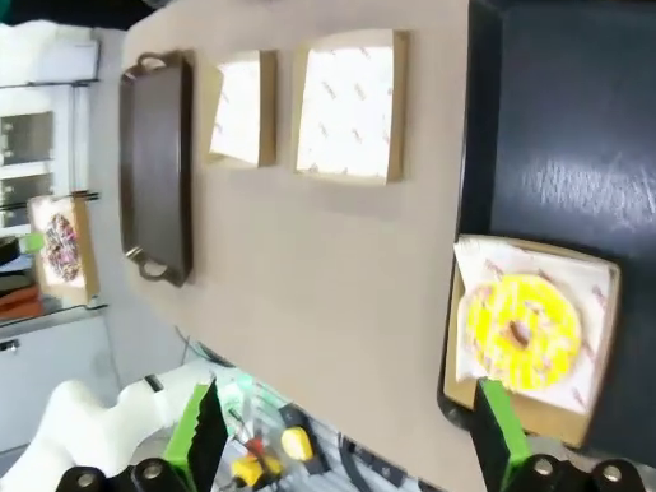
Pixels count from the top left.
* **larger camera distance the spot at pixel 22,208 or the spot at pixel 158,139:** the spot at pixel 22,208
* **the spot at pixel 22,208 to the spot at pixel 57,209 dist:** 3574 mm
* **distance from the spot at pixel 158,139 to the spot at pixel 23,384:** 3850 mm
